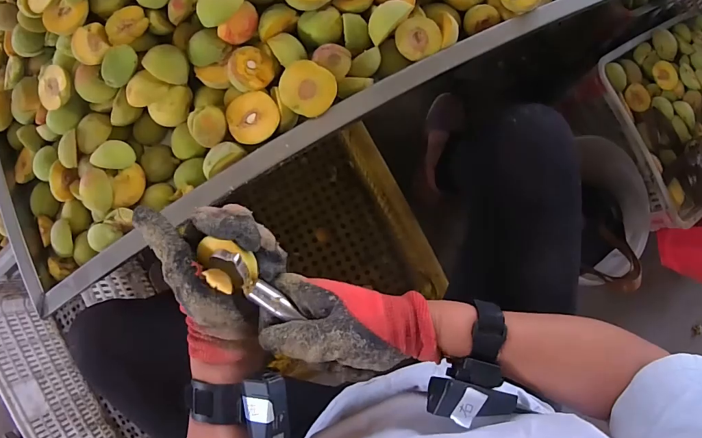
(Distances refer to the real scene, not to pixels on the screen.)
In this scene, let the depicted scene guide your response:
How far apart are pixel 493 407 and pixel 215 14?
18.75 inches

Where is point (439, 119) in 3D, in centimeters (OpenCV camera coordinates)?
(20.0, -22.1, 90.8)

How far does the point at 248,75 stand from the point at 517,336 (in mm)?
387

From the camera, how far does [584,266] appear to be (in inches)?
29.20

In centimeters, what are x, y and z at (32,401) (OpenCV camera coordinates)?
(-66.0, 37.3, 63.2)

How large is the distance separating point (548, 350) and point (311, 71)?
0.353 metres

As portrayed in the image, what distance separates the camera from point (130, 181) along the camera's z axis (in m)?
0.467

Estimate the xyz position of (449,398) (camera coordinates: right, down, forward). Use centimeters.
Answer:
(7.6, 13.0, 28.6)

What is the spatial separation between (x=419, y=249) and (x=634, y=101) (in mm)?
527

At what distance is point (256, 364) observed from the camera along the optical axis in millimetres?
337

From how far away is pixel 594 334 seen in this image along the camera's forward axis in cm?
27.6

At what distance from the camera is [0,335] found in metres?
0.655

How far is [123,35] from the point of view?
43.3 centimetres

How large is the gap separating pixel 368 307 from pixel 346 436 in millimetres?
129

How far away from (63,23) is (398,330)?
19.83 inches

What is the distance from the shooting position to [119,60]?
0.426 metres

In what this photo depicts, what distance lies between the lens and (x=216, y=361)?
0.320m

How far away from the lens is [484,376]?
0.956 ft
